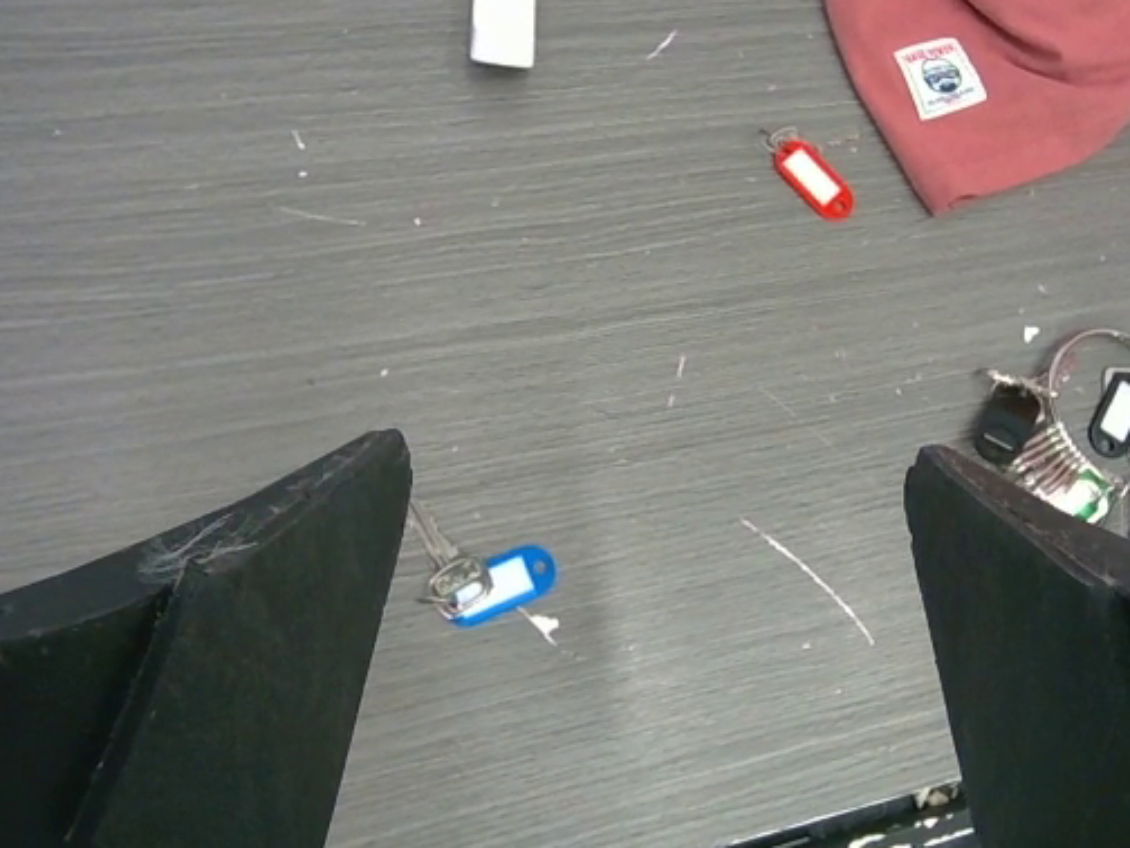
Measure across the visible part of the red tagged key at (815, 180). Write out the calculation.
Real size ≈ 5.1 cm
Edge pixels: (780, 141), (847, 216)
Size in pixels = sqrt((847 - 780)^2 + (216 - 141)^2) = 101 px
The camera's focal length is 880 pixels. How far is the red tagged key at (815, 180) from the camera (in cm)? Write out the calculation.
Depth = focal length * real size / size in pixels = 880 * 5.1 / 101 = 44.4 cm
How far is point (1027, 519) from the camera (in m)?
0.104
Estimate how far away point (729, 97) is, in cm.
45.4
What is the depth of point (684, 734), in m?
0.359
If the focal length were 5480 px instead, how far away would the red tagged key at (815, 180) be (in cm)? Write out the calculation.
Depth = focal length * real size / size in pixels = 5480 * 5.1 / 101 = 276.7 cm
